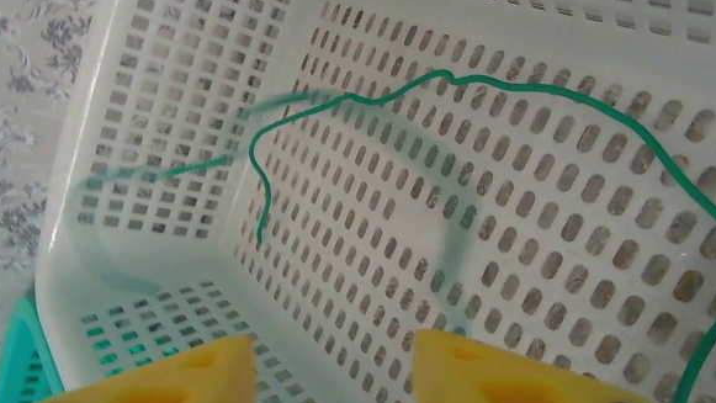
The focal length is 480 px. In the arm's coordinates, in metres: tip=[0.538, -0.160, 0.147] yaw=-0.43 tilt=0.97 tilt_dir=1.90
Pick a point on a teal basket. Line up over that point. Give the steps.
Teal basket: pixel (26, 380)
Going straight down, the gripper lands at: (560, 312)
Offset right in the picture ≈ -0.310 m
Offset up in the picture ≈ -0.052 m
Picture right, in the arm's axes = (cos(yaw), sin(yaw)) = (cos(-0.43), sin(-0.43)) = (0.909, -0.417)
Picture up, in the arm's axes = (-sin(yaw), cos(yaw)) = (0.417, 0.909)
Move = offset right × picture right + offset up × picture up = -0.310 × (0.909, -0.417) + (-0.052) × (0.417, 0.909) = (-0.303, 0.082) m
New position = tip + move = (0.538, -0.160) + (-0.303, 0.082) = (0.235, -0.078) m
Length of the move = √((-0.303)² + 0.082²) = 0.314 m
Lined up before the move (within 0.02 m)? 0.314 ≥ 0.02, so no
